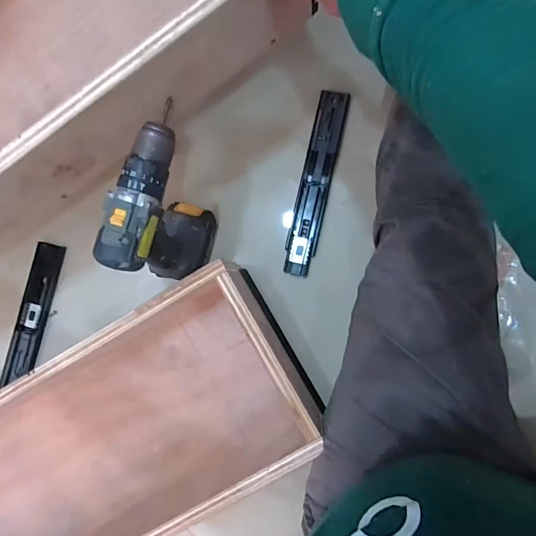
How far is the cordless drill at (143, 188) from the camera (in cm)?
50.5
